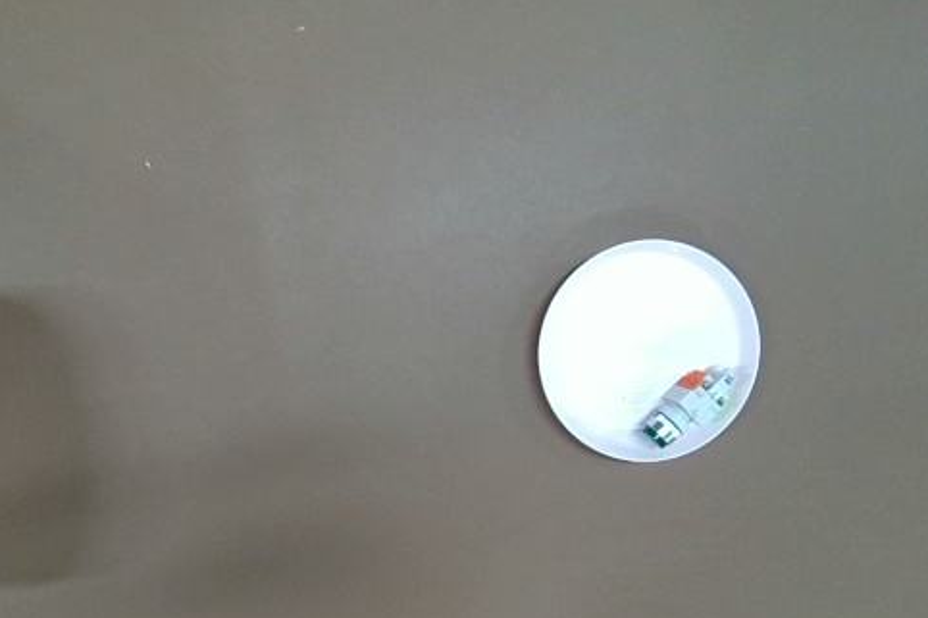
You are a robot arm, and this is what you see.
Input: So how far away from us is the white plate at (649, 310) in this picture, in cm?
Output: 62.4
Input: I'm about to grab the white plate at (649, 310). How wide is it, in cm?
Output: 18.6
